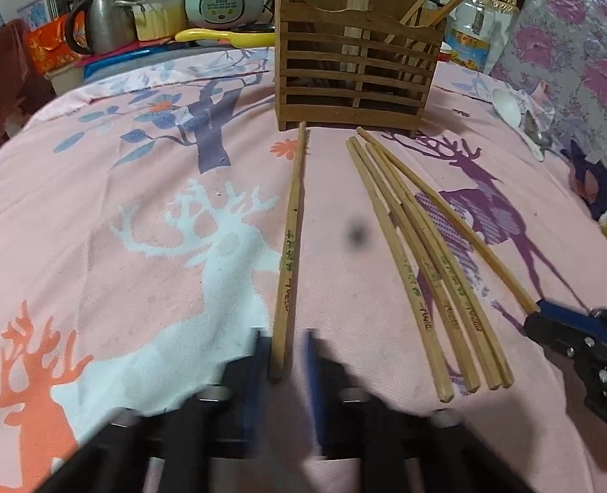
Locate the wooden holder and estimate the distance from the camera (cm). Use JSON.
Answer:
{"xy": [358, 69], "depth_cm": 21.9}

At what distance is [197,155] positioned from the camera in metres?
0.21

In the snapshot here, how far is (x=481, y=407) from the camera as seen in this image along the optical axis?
11.0 cm

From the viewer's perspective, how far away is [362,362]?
4.83 inches

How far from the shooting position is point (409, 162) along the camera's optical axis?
0.769ft

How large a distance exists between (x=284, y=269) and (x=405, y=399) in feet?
0.28

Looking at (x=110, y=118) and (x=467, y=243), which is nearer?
(x=467, y=243)

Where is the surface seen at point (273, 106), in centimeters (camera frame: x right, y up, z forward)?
(-2.9, 14.5, 27.9)

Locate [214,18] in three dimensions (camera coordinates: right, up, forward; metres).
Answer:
(-0.219, 0.603, 0.574)

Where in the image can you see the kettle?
[102, 28]

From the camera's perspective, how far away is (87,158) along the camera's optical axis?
20.4cm

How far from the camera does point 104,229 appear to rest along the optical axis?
0.505 ft

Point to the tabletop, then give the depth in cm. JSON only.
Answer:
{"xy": [43, 226], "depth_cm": 15.0}

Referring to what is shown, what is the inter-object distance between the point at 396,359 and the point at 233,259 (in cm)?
9.5

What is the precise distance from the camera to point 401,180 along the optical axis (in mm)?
213

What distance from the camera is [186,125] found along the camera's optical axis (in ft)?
0.77

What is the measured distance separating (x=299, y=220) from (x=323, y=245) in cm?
2.2

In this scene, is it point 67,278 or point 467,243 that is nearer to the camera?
point 67,278

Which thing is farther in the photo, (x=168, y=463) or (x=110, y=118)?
(x=110, y=118)

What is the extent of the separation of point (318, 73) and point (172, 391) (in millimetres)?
246
